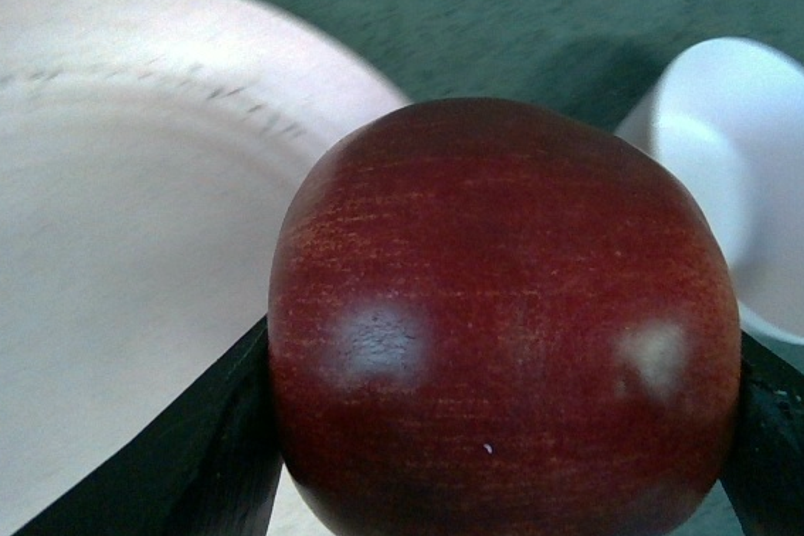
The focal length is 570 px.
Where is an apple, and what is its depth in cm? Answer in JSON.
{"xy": [506, 338], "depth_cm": 6.9}
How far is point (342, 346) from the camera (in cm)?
7.2
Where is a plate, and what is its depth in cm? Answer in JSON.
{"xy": [159, 108], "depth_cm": 16.9}
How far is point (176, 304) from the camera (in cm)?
15.5
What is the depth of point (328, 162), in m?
0.089
